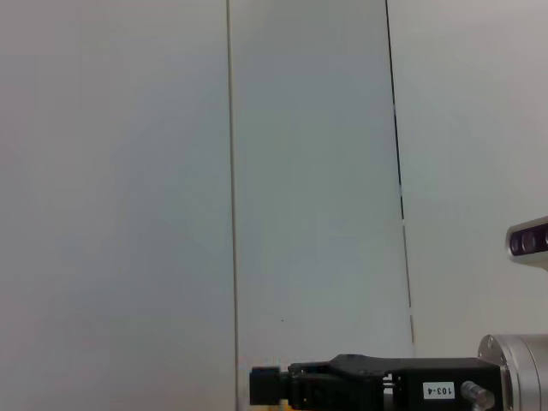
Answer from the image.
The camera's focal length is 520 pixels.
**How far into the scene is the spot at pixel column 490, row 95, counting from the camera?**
About 810mm

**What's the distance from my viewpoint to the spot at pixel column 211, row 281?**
About 540mm

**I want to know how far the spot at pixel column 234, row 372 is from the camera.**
About 548mm

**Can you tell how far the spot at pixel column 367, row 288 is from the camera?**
About 769mm

